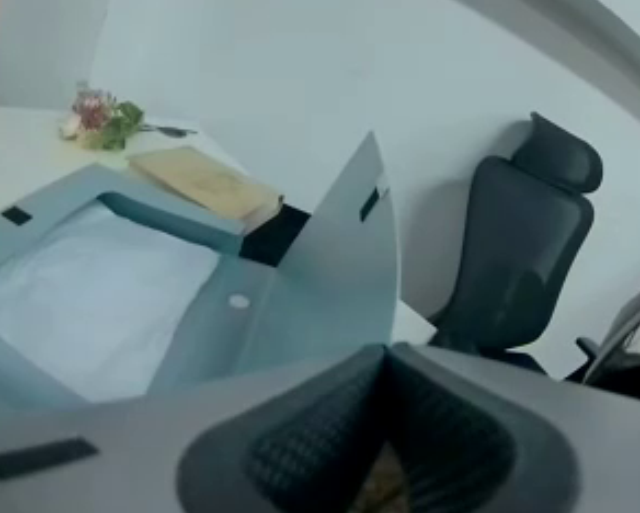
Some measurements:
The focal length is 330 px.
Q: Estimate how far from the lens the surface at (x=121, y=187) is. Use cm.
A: 40.9 cm
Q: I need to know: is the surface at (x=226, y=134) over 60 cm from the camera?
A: Yes
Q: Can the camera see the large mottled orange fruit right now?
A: No
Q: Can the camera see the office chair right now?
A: Yes
